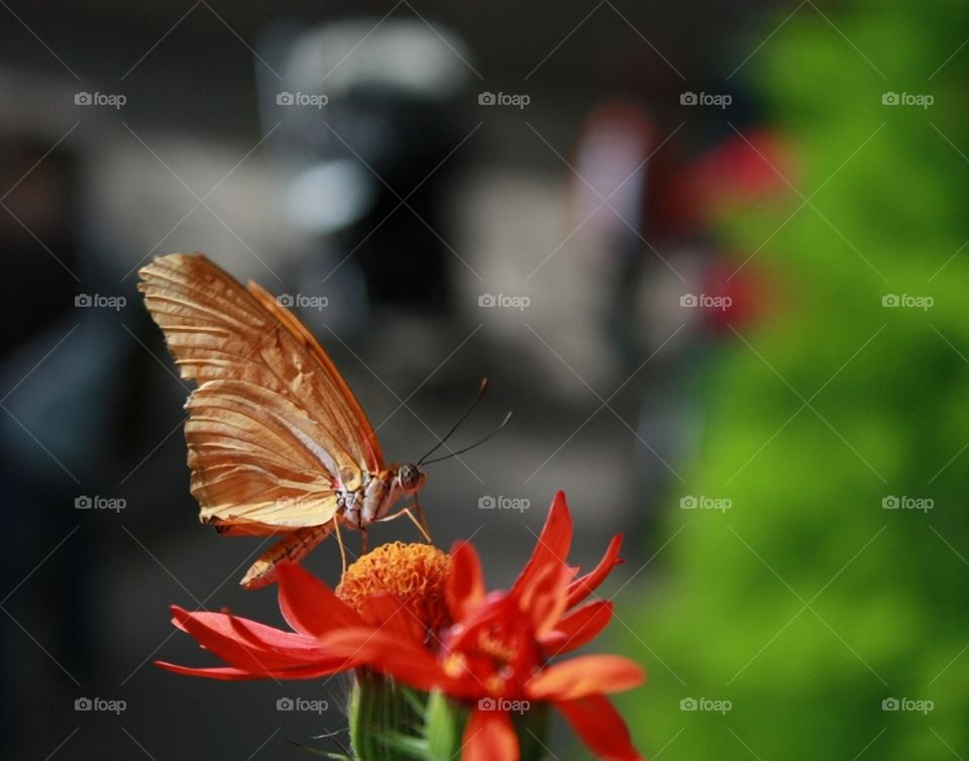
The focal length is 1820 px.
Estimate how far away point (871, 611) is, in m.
0.317
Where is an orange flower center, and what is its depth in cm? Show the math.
Pixel: (402, 579)
Edges: (345, 572), (444, 585)
Span in the image = sqrt((444 - 345)^2 + (585 - 572)^2) = 100 px
Physical span: about 1.3 cm
Distance = focal length * physical span / span in the image = 1820 * 1.3 / 100 = 23.7 cm
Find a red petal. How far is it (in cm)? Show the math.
Pixel: (253, 675)
Edges: (154, 663), (340, 669)
Span in the image = sqrt((340 - 154)^2 + (669 - 663)^2) = 186 px
Physical span: about 2.1 cm
Distance = focal length * physical span / span in the image = 1820 * 2.1 / 186 = 20.5 cm
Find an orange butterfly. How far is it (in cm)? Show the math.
Pixel: (268, 417)
Edges: (169, 256), (344, 565)
Span in the image = sqrt((344 - 169)^2 + (565 - 256)^2) = 355 px
Physical span: about 4.9 cm
Distance = focal length * physical span / span in the image = 1820 * 4.9 / 355 = 25.1 cm
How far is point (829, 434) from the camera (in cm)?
31.5
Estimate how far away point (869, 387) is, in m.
0.317
